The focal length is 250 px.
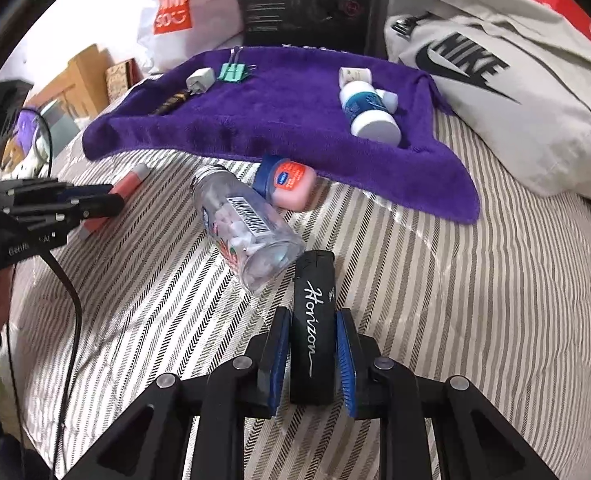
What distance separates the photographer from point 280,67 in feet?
0.939

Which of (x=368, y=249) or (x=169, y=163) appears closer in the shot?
(x=368, y=249)

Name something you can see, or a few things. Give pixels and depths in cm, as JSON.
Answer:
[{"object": "black case", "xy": [313, 324], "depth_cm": 10.9}, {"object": "small pink jar", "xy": [286, 182], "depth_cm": 15.3}]

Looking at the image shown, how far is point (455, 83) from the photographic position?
0.630 ft

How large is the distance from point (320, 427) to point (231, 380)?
2.42 inches

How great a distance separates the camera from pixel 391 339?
116mm

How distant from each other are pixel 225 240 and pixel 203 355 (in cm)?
6.2

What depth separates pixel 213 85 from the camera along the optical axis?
0.278 m

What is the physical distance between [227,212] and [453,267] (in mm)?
139

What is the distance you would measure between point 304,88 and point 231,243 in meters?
0.226

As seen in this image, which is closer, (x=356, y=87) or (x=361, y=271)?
(x=361, y=271)

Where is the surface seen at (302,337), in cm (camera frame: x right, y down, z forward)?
(0.3, 4.4, 10.6)

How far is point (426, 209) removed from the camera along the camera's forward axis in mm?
155

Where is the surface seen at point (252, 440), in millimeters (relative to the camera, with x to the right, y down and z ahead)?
(-23, 96, 91)

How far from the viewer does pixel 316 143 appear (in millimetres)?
152

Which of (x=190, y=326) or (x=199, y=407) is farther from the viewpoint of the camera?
(x=190, y=326)

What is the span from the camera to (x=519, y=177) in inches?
6.84

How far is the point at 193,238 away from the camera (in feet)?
0.510
